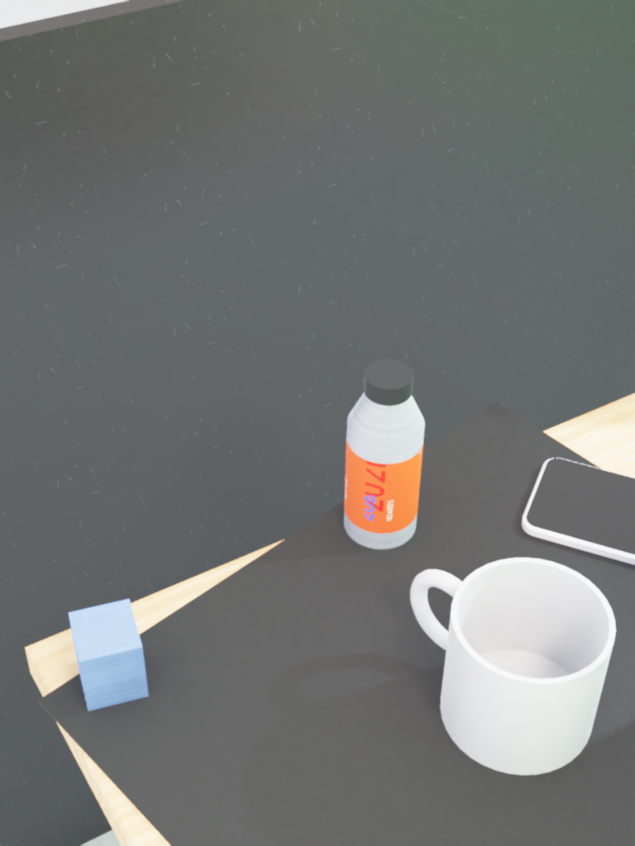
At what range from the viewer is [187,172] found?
1015 millimetres

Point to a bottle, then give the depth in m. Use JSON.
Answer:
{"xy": [384, 458], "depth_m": 0.796}

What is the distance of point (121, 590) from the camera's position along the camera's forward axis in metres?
1.266

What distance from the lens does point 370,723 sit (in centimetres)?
74.5

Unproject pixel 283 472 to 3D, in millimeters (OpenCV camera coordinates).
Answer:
(-34, 49, 1289)

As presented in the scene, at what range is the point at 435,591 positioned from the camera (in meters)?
0.822

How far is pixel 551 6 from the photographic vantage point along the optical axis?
3.652ft

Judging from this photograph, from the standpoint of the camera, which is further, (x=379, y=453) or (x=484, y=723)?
(x=379, y=453)

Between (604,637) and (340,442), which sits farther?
(340,442)

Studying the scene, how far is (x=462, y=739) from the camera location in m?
0.726

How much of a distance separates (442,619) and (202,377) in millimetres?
427

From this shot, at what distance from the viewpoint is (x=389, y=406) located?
0.783m

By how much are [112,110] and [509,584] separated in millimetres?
466

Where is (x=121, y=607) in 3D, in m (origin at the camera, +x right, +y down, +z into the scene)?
(-0.115, 0.108, 0.750)

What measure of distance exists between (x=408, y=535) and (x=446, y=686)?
0.484 feet

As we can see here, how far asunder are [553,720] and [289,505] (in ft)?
2.163

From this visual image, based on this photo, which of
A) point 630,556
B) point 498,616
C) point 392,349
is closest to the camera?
point 498,616

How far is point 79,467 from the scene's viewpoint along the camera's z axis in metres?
1.140
